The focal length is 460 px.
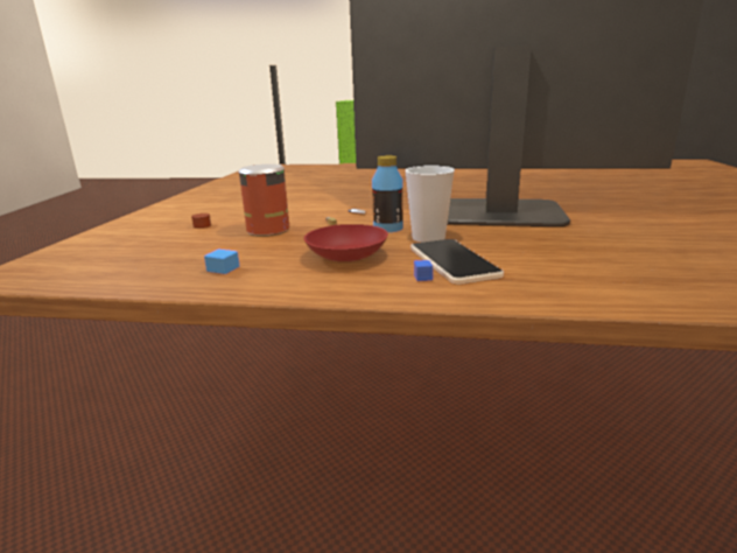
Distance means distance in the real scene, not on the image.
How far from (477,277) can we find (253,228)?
38.7cm

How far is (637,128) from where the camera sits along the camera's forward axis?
29.23 inches

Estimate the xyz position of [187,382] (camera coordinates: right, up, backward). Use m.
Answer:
(-0.624, -0.362, -1.587)

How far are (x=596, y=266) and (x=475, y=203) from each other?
0.332 m

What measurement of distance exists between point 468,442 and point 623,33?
3.359ft

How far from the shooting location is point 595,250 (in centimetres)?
64.6

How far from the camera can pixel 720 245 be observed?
64.6 centimetres

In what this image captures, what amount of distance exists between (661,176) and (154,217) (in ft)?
3.837

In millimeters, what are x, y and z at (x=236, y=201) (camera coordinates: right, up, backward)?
(-296, 169, -1019)

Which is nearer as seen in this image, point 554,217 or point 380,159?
point 380,159

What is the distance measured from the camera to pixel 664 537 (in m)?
1.003

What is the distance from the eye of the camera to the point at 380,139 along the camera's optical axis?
829mm

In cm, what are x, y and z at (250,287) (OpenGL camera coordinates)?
(-14.6, -1.3, -56.3)

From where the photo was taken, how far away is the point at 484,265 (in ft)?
1.913

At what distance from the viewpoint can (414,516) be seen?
107.0 cm

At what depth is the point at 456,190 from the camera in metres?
1.044

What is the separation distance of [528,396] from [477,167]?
2.996ft

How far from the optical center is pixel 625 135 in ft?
2.460

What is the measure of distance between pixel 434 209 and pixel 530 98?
0.900ft
